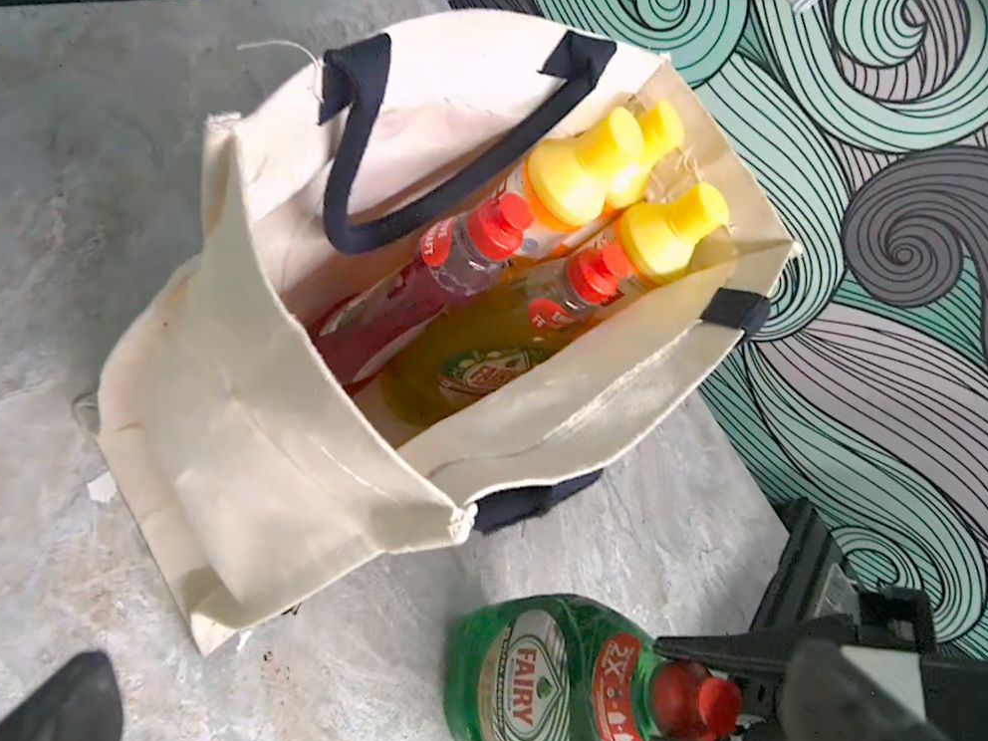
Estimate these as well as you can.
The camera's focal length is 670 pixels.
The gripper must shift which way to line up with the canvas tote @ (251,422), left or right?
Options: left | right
left
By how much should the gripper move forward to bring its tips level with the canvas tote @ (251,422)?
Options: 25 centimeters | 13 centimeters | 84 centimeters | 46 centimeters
13 centimeters
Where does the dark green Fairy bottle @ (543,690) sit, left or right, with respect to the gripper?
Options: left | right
right
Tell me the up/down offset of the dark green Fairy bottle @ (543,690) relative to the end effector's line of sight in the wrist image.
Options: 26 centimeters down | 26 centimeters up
26 centimeters down
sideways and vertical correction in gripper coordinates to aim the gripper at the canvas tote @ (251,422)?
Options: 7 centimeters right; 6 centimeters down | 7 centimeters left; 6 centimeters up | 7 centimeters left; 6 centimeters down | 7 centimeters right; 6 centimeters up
7 centimeters left; 6 centimeters down
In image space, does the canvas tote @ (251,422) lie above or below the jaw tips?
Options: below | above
above
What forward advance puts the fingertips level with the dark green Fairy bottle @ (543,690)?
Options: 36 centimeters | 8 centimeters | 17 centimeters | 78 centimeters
17 centimeters
